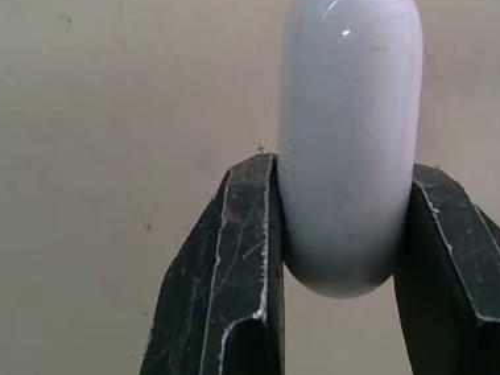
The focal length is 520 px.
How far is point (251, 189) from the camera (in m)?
0.078
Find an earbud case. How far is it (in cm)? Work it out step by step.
Position in the image: (351, 91)
Endpoints: (280, 126), (416, 133)
Size in the image = √((416 − 280)² + (133 − 126)²) = 136 px
Real size ≈ 2.1 cm
Depth = focal length × real size ÷ size in the image = 520 × 2.1 ÷ 136 = 8.0 cm
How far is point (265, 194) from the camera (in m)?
0.077
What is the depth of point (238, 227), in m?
0.069
